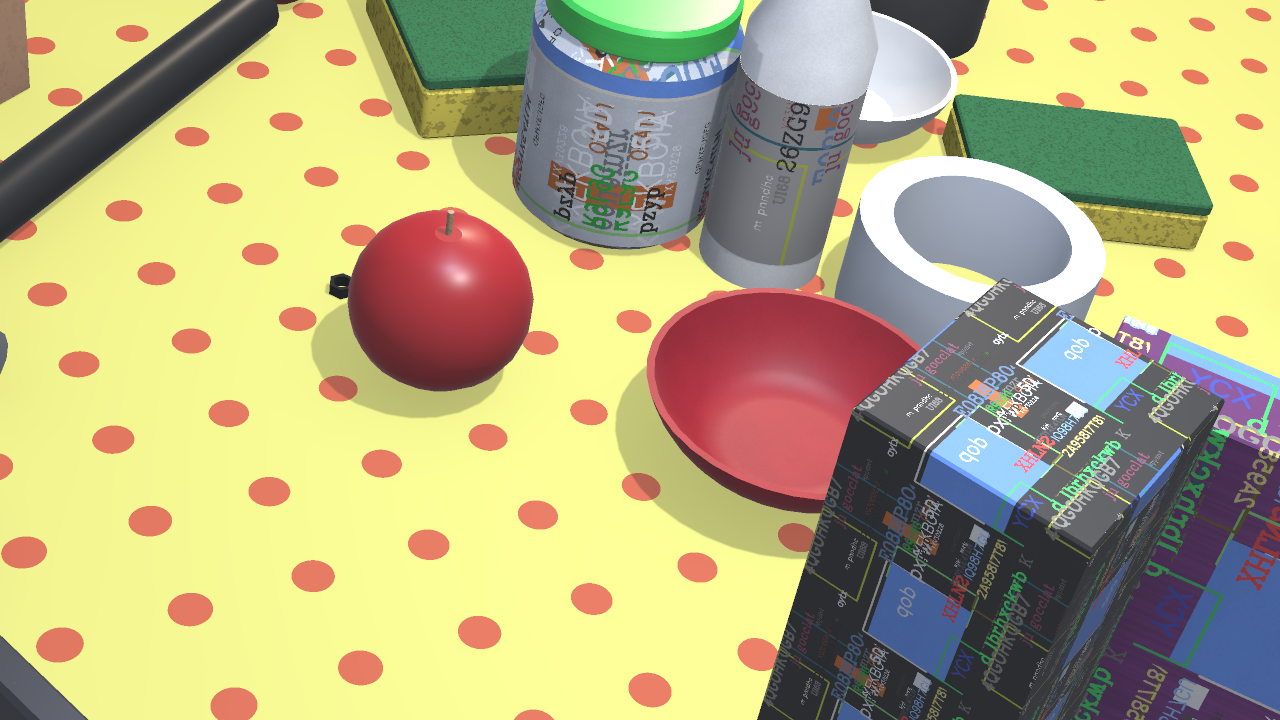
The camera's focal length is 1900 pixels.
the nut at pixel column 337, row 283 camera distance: 77.6 centimetres.
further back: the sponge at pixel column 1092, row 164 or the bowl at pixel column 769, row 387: The sponge.
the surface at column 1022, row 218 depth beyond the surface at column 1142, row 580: 25.7 centimetres.
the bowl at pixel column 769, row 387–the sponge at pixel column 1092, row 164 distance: 22.4 centimetres.
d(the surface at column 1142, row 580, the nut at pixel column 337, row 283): 35.6 centimetres.
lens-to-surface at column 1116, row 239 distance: 88.5 centimetres.
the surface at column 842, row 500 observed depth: 49.5 centimetres.
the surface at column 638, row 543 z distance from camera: 69.4 centimetres.
